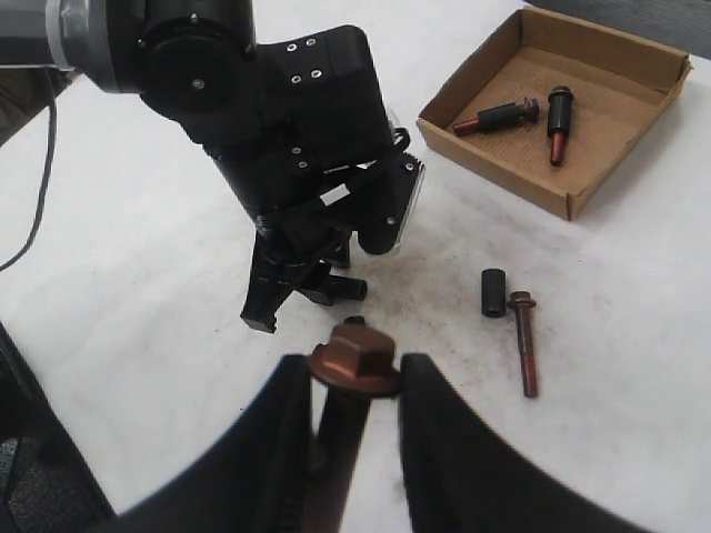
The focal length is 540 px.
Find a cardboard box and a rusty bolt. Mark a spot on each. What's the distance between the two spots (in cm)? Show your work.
Cardboard box: at (623, 50), depth ≈ 45.7 cm
Rusty bolt: at (352, 361), depth ≈ 10.7 cm
Difference across the image ≈ 28.9 cm
Depth difference = 45.7 - 10.7 = 35.0 cm
Total distance = √(difference across the image² + depth difference²) = √(28.9² + 35.0²) = 45.4 cm
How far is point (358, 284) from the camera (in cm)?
45.2
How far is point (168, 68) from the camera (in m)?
0.254
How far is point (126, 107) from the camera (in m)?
0.699
